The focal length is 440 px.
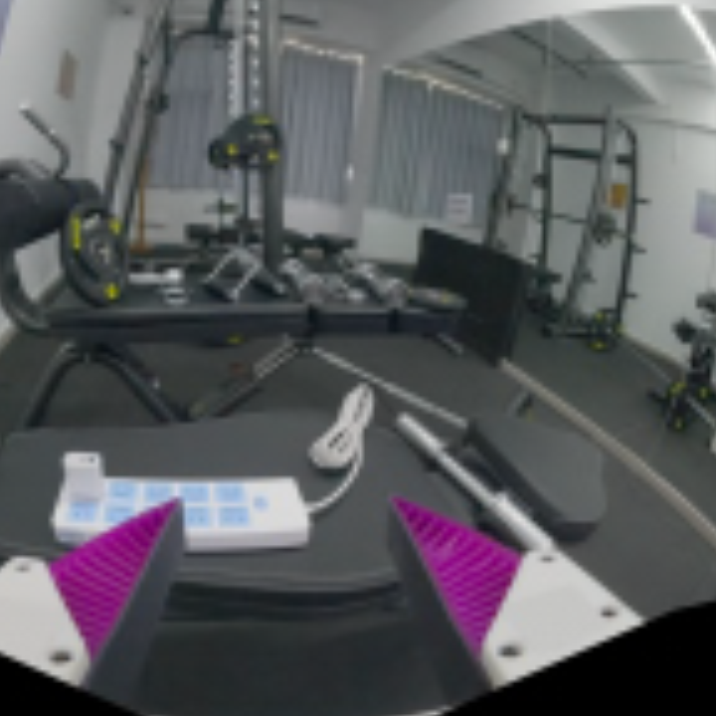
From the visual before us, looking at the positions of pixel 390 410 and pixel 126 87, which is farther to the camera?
pixel 126 87

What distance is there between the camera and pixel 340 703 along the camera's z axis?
0.718m

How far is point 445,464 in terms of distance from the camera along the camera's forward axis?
0.764m

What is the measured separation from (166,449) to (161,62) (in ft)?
11.093

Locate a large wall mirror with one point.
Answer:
[604, 161]

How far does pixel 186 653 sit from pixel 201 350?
1.682 metres

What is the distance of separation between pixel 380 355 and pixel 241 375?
1.447 meters

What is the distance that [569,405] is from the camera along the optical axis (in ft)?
7.735

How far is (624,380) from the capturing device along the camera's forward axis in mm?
2961

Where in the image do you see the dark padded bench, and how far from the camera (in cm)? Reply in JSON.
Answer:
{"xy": [544, 474], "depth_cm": 71.0}

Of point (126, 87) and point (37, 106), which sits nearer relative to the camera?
point (37, 106)

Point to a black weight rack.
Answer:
(231,111)

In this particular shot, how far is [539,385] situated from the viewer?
8.153 ft

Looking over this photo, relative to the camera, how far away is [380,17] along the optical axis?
3624 millimetres

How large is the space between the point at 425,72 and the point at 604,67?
7.384 ft

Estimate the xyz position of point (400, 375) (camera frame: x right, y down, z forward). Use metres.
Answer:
(0.236, 0.095, 2.393)

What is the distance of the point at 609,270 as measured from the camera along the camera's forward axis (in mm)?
4092

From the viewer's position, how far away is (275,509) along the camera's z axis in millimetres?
484

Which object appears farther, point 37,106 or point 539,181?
point 539,181

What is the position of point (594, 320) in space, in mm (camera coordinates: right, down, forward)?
(2203, -314, 3572)
